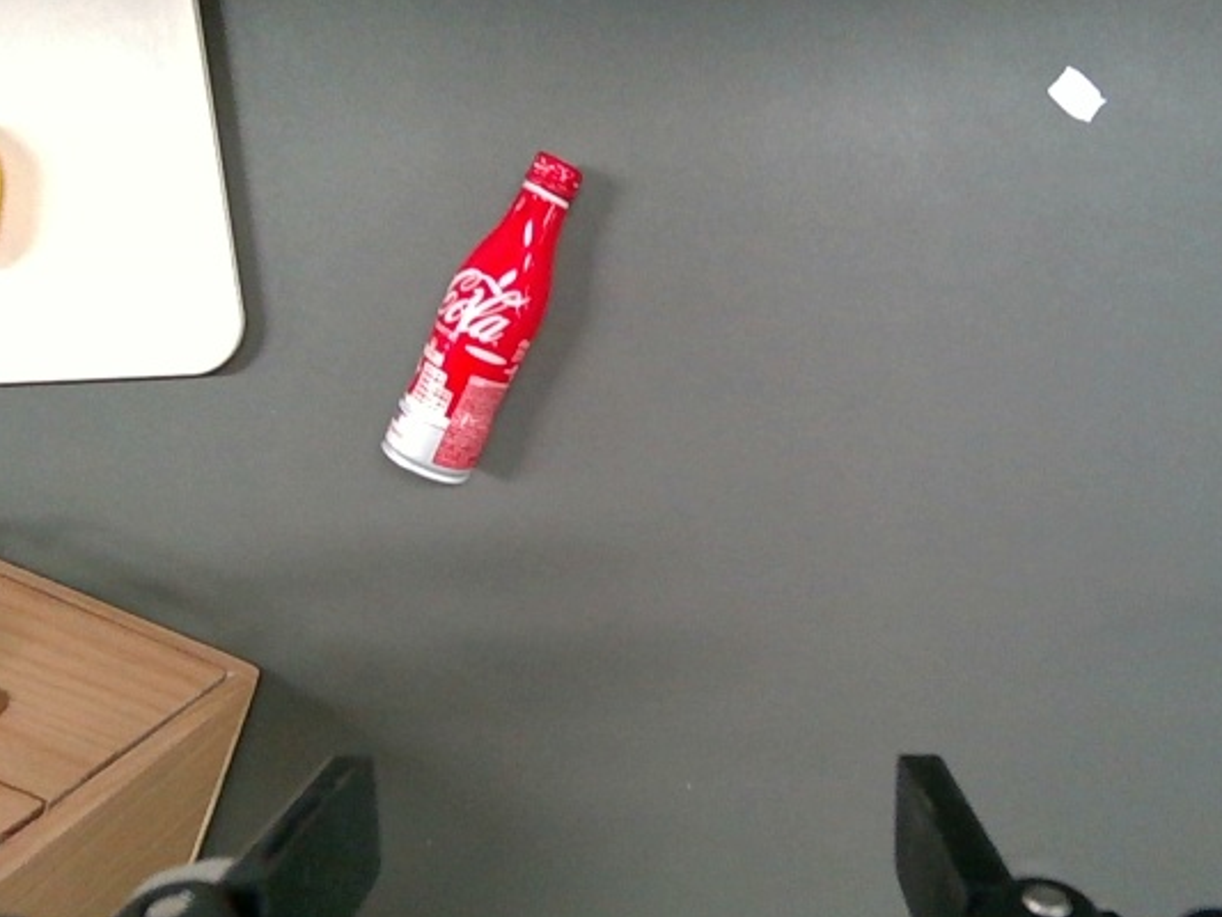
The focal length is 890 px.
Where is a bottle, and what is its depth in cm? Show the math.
Location: (491, 312)
Edge pixels: (417, 474), (559, 161)
Span in pixels = √((559 − 417)² + (474 − 161)²) = 344 px
Real span ≈ 18.5 cm
Depth = focal length × real span / span in pixels = 890 × 18.5 / 344 = 47.9 cm
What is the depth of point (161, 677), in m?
0.516
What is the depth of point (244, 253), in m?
0.515
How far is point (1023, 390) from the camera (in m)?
0.511
